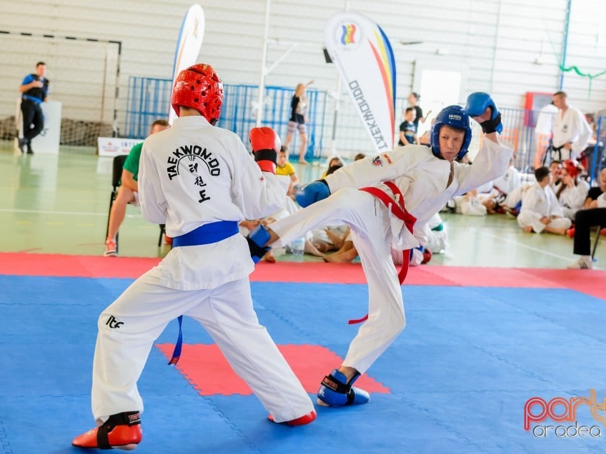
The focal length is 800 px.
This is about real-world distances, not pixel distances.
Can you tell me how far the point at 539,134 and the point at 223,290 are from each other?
49.9ft

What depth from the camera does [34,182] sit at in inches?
462

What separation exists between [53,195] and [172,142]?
7.85 meters

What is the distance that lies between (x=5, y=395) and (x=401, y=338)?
2809mm

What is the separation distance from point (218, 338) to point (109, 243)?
4.26m

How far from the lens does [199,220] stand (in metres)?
3.40

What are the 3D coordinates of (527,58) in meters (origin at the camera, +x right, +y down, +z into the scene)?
(5.90, -4.45, 21.04)

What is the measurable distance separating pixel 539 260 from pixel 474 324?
3.74 m

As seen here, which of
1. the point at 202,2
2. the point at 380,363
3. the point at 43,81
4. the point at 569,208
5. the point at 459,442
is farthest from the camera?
the point at 202,2

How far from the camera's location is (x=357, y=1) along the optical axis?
63.9ft

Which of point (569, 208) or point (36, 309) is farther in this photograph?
point (569, 208)

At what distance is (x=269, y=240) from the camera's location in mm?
3640

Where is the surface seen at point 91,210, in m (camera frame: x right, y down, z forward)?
(-2.68, -0.21, 10.12)

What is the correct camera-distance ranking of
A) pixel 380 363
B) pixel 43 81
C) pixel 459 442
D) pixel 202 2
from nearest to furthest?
pixel 459 442 < pixel 380 363 < pixel 43 81 < pixel 202 2

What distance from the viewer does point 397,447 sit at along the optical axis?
12.5ft

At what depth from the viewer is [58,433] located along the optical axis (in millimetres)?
3589

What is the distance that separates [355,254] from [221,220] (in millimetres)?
5235

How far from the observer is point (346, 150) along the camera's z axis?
20.1m

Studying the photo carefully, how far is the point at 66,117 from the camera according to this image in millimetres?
18320

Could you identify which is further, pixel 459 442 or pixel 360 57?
pixel 360 57

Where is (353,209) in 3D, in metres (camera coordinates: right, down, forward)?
(0.25, -0.09, 4.02)

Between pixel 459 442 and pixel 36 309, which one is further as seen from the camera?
pixel 36 309

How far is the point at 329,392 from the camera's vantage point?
4.25 meters
